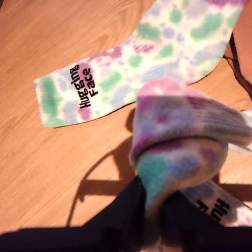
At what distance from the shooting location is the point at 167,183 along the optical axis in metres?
0.095

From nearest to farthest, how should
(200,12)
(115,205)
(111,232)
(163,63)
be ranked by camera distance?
(111,232) → (115,205) → (200,12) → (163,63)

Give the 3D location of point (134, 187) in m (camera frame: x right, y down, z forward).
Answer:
(0.004, 0.029, 0.111)

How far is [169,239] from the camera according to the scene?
91 millimetres

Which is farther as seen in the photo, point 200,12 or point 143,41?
point 143,41

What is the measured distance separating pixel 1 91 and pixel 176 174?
11.31 inches

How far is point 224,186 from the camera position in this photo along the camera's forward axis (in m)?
0.213

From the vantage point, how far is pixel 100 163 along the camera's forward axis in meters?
0.253

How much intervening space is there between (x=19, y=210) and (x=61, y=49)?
19.4 cm

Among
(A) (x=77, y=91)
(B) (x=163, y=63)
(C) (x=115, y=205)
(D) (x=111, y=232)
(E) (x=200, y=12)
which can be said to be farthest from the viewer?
(A) (x=77, y=91)

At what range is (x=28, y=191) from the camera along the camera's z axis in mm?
271

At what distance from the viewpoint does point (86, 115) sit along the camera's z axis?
26.0 cm

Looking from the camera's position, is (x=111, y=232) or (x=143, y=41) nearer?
(x=111, y=232)

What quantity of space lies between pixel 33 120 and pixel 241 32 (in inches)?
9.39

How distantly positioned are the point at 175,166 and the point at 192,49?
0.164m

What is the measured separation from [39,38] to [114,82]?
0.428ft

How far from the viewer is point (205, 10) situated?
214mm

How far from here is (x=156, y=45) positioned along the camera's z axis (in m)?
0.247

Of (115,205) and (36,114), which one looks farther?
(36,114)

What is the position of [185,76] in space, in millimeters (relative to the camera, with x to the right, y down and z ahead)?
(59, -49, 232)

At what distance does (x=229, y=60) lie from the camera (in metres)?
0.232

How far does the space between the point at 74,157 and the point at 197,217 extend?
0.199 m

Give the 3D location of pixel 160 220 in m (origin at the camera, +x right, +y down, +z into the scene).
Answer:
(0.015, 0.041, 0.101)
